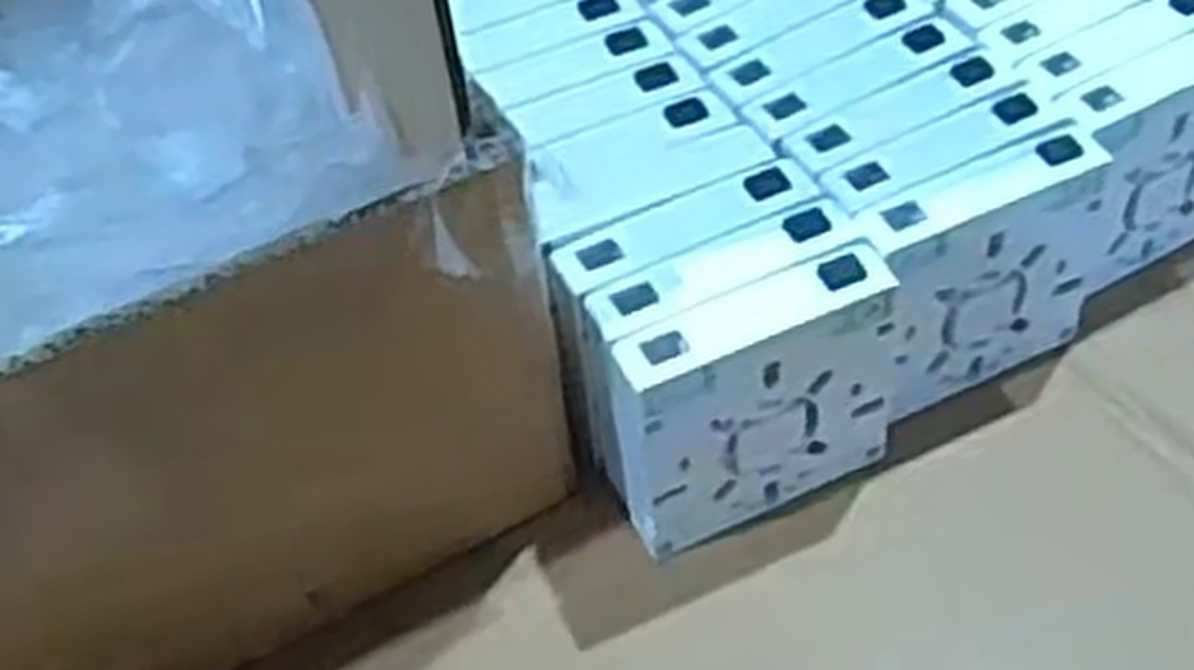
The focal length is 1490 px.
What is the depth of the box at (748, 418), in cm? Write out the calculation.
Edges: (601, 437), (893, 321)
Actual size ≈ 9.7 cm
Size in pixels = √((893 − 601)² + (437 − 321)²) = 314 px
Depth = focal length × actual size / size in pixels = 1490 × 9.7 / 314 = 46.0 cm
